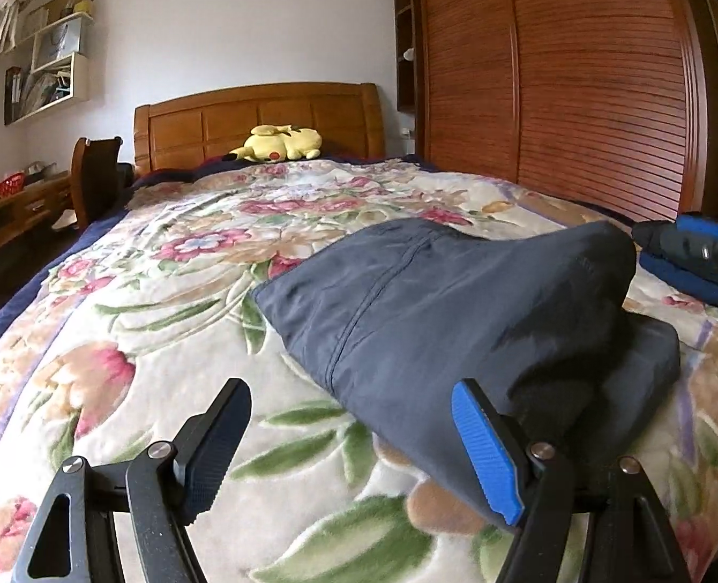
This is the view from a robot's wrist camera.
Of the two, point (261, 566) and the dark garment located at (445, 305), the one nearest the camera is point (261, 566).
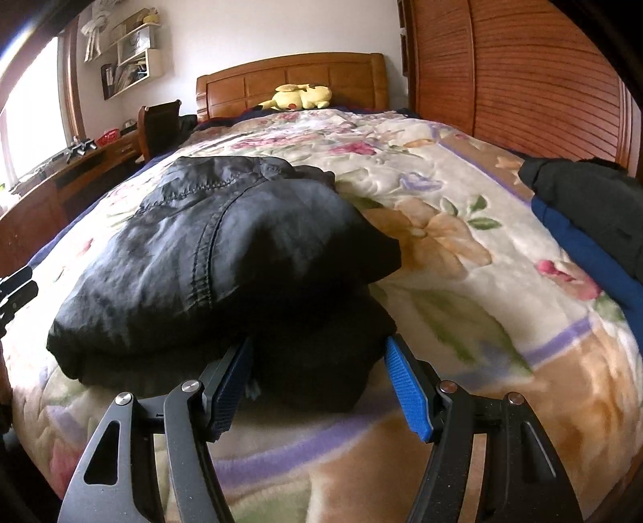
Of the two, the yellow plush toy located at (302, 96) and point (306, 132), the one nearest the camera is point (306, 132).
